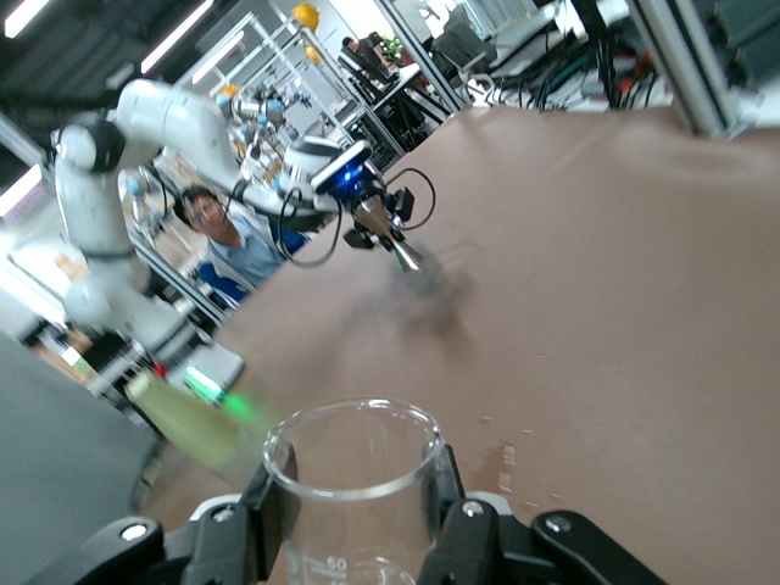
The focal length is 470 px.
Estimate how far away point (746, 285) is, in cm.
39.8
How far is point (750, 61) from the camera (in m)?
0.589
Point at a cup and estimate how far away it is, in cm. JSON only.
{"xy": [350, 462], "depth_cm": 16.1}
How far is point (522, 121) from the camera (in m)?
1.102
